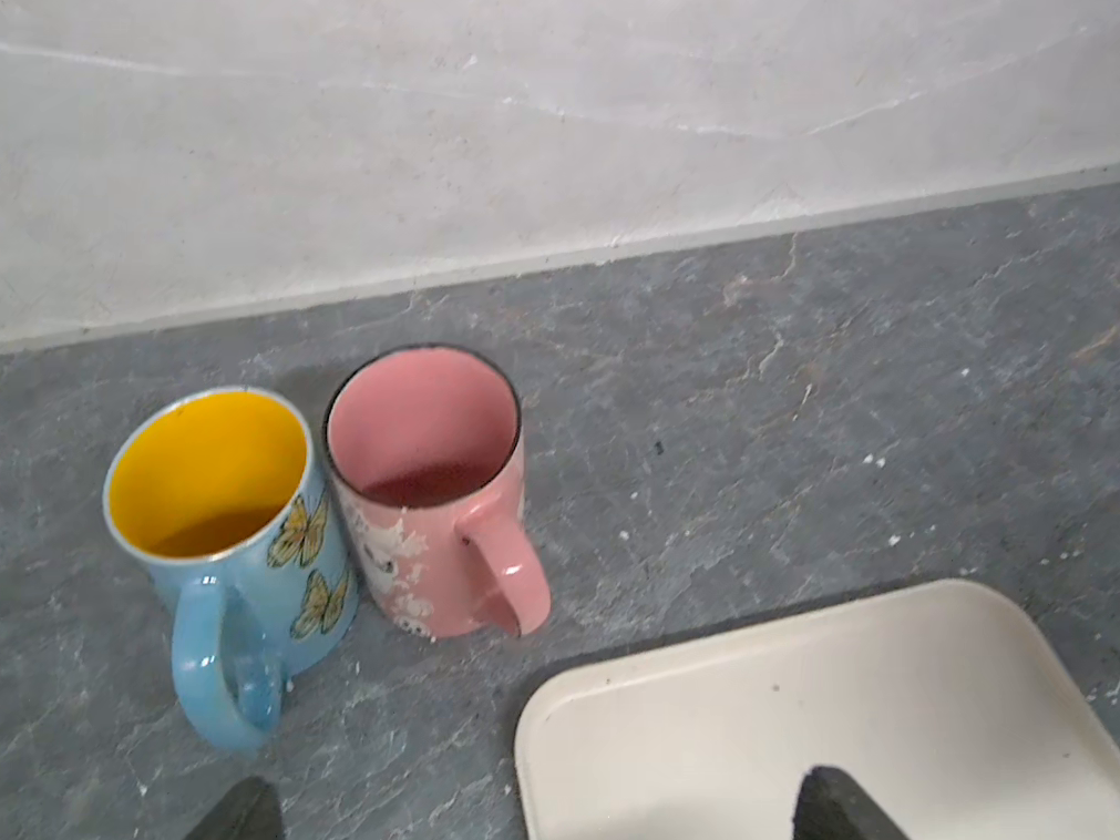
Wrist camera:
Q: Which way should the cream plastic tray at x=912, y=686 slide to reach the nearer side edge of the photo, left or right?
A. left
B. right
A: B
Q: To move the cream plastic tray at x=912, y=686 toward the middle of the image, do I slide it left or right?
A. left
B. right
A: A
